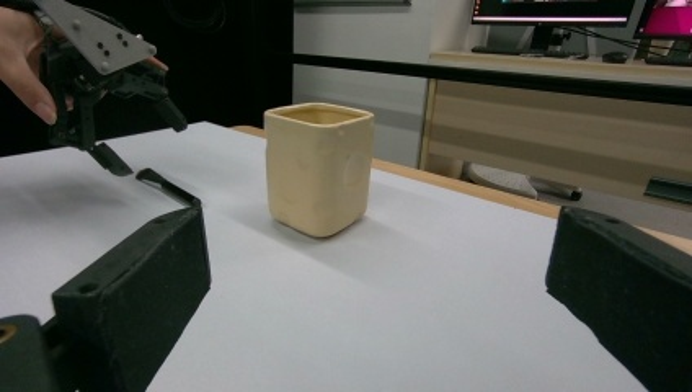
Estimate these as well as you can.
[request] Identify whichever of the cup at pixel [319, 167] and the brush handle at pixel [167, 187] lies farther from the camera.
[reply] Comparing how far the cup at pixel [319, 167] and the brush handle at pixel [167, 187] are from the camera, the farther is the brush handle.
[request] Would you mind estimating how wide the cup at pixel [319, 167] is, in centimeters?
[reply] The real width of the cup at pixel [319, 167] is roughly 9.6 centimeters.
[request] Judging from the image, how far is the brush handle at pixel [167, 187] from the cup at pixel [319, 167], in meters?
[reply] The estimated distance from the cup at pixel [319, 167] to the brush handle at pixel [167, 187] is 0.215 meters.
